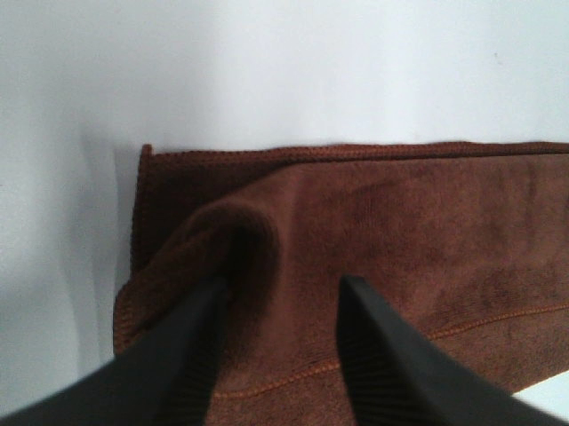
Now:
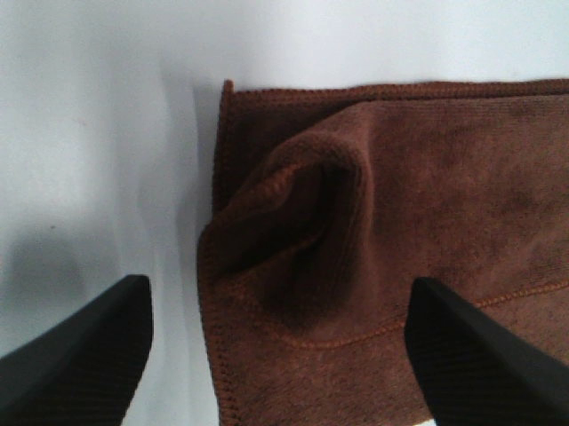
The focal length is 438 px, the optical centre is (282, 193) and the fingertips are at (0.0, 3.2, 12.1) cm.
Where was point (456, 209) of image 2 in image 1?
[370, 262]
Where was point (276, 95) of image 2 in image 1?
[195, 156]
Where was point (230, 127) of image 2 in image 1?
[149, 187]
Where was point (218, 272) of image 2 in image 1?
[134, 329]
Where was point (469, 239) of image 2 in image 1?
[381, 290]
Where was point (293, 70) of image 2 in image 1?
[214, 132]
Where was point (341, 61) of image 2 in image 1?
[259, 125]
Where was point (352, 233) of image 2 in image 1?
[262, 292]
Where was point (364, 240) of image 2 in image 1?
[276, 296]
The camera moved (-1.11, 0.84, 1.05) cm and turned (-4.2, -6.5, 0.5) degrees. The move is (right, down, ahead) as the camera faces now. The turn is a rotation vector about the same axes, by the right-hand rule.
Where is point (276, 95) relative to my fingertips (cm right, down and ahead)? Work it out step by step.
In image 1: (195, 156)
Lens distortion: small
Without the rotation = (195, 156) rotated by (4.2, 6.5, -0.5) degrees = (245, 125)
Shift in x = 245 - 276 = -31 px
Pixels from centre = 245 - 282 = -37 px
Depth = (focal length * move right - pixels from centre * move ahead) / shift = (438 * (-1.11) - (-37) * 1.05) / (-31) = (-486.18 - (-38.85)) / (-31) = -447.33 / (-31) = 14.4 cm
Right of the camera = (x - centre x) * depth / focal length = (276 - 282) * 14.4 / 438 = -0.2 cm
Down from the camera = (y - centre y) * depth / focal length = (95 - 193) * 14.4 / 438 = -3.2 cm
From the fingertips = (right, down, depth) - fingertips = (-0.2, -3.2, 14.4) - (0.0, 3.2, 12.1) = (-0.2, -6.4, 2.3) cm
Between the fingers? no
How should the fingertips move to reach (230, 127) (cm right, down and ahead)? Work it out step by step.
In image 1: (149, 187)
Lens distortion: small
Without the rotation = (149, 187) rotated by (4.2, 6.5, -0.5) degrees = (201, 156)
Shift in x = 201 - 230 = -29 px
Pixels from centre = 201 - 282 = -81 px
Depth = (focal length * move right - pixels from centre * move ahead) / shift = (438 * (-1.11) - (-81) * 1.05) / (-29) = (-486.18 - (-85.05)) / (-29) = -401.13 / (-29) = 13.8 cm
Right of the camera = (x - centre x) * depth / focal length = (230 - 282) * 13.8 / 438 = -1.6 cm
Down from the camera = (y - centre y) * depth / focal length = (127 - 193) * 13.8 / 438 = -2.1 cm
From the fingertips = (right, down, depth) - fingertips = (-1.6, -2.1, 13.8) - (0.0, 3.2, 12.1) = (-1.6, -5.3, 1.7) cm
Between the fingers? no
